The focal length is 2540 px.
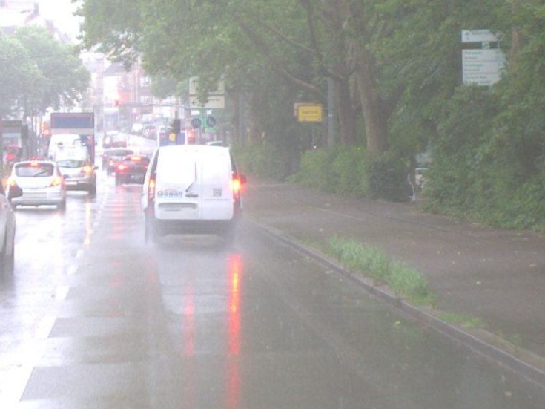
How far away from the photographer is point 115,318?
24.2 meters

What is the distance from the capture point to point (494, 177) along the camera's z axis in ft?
178

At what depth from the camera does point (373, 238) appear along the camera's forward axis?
34711 millimetres

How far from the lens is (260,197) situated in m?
44.7

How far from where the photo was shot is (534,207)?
46.9 meters

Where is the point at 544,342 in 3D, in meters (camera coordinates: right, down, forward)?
(2.12, 1.07, 19.87)

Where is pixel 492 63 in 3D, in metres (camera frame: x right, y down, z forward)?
(4.58, -2.91, 52.87)

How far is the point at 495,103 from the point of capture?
47.7 meters

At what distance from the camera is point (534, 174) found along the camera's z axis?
4739 centimetres

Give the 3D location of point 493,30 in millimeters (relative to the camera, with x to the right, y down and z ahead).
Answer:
(4585, -3585, 52922)

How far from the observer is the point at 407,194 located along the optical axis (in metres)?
74.7

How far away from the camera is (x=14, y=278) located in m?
30.7
